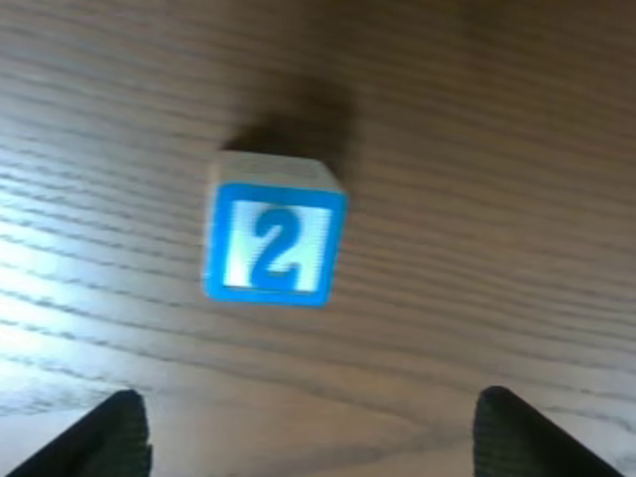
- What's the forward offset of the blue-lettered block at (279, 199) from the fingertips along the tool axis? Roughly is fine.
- around 5 centimeters
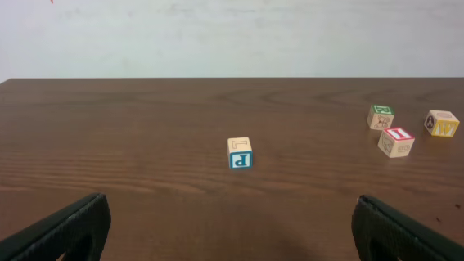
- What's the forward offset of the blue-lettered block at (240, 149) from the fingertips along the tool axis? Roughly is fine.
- around 22 centimeters
